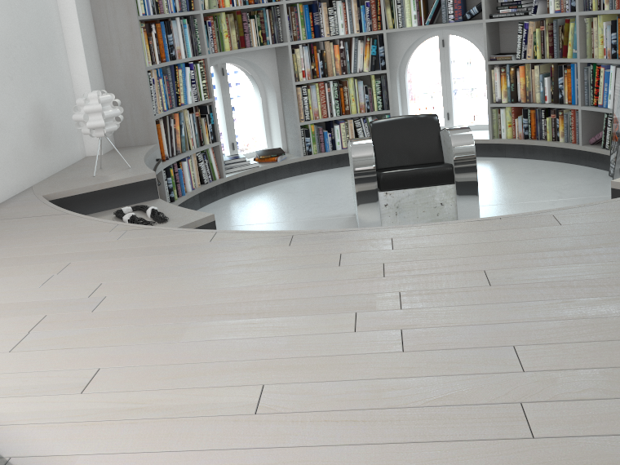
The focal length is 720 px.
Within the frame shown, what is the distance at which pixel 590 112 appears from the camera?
240 inches

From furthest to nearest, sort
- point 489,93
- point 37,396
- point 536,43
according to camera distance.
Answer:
point 489,93
point 536,43
point 37,396

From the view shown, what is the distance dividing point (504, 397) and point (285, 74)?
566 cm

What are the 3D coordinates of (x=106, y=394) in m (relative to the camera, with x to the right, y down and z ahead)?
(-0.51, 0.40, 1.83)

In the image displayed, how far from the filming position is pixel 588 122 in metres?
6.12

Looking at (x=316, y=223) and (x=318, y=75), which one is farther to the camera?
(x=318, y=75)

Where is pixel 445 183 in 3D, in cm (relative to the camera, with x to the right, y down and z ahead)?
(90, -33, 487)

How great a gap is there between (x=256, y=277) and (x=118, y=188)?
2174 millimetres

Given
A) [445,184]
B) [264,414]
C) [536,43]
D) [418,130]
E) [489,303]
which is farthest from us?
[536,43]

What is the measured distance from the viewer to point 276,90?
7115 mm

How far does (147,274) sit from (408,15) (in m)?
4.93

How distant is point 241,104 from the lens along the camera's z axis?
87.5ft

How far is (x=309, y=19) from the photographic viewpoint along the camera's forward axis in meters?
6.79

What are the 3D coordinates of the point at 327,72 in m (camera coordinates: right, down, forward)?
(0.17, -1.55, 6.91)

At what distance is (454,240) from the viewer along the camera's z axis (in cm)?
265

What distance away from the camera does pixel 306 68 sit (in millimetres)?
6850

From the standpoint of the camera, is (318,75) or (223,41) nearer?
(223,41)

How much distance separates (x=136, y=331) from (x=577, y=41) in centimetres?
496

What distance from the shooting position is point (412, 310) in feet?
6.93

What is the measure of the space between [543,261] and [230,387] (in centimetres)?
114

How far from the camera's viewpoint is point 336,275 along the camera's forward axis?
244cm

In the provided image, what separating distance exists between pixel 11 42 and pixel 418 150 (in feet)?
9.31
